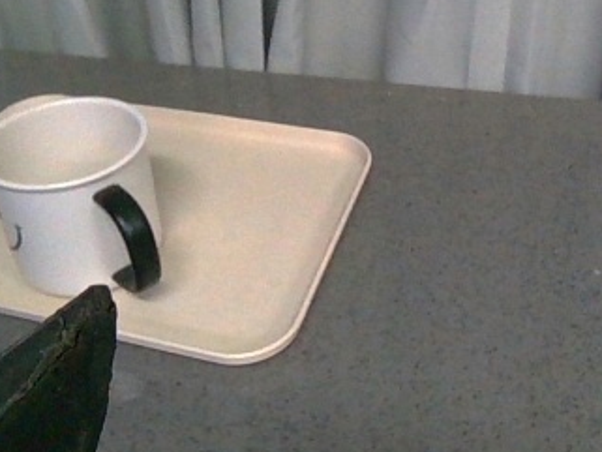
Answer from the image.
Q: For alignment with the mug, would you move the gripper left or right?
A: With respect to the fingers, the mug is located on the left.
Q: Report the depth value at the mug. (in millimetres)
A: Seen from the camera, the mug lies at a depth of 466 mm.
